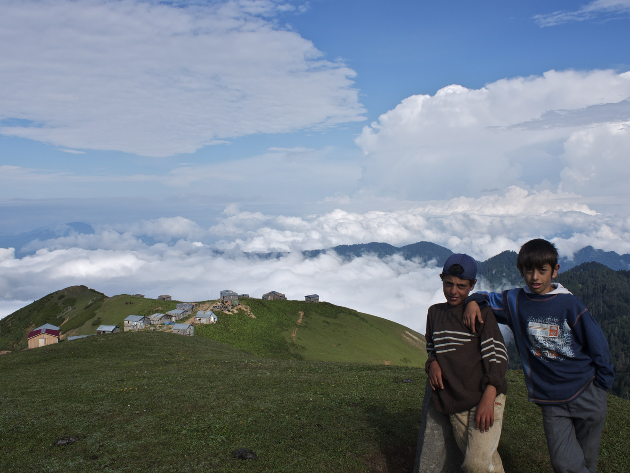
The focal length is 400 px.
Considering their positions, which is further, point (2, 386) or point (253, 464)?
point (2, 386)

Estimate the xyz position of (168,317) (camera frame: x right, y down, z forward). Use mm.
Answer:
(-27563, 15401, 76142)

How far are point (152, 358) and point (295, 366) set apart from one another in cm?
1170

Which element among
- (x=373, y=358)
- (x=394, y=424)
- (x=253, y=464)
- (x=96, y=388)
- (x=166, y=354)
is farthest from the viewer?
(x=373, y=358)

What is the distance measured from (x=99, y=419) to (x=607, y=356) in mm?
14263

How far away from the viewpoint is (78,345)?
33997 millimetres

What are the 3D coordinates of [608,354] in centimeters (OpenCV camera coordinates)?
(430, 174, 581)

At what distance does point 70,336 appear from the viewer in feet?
239

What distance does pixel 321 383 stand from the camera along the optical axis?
17.6m

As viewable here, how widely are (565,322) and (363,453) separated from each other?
628 cm

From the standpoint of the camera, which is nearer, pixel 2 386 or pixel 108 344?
pixel 2 386

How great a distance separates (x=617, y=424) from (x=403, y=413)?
6.38 metres

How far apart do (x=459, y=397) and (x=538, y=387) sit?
129 cm

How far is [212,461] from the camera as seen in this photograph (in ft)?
32.4

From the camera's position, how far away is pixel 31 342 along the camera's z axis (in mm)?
61065

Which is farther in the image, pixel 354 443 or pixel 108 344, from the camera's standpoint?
pixel 108 344

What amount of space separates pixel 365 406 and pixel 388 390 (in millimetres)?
2802

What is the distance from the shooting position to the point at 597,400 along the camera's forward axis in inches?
238

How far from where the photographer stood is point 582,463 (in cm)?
610

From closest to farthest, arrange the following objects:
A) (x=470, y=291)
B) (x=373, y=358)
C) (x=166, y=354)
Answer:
(x=470, y=291) → (x=166, y=354) → (x=373, y=358)

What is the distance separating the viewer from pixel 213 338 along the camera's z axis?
68150 millimetres

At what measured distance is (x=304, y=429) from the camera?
457 inches

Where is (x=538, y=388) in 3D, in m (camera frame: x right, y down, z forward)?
(3.58, 2.44, 6.36)
